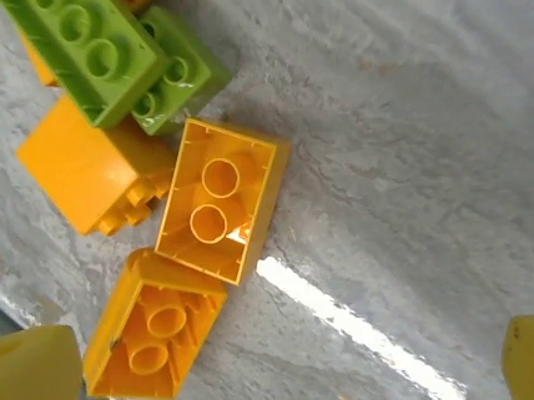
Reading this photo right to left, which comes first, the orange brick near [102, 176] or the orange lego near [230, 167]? the orange lego
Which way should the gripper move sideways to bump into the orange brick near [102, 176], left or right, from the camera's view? left
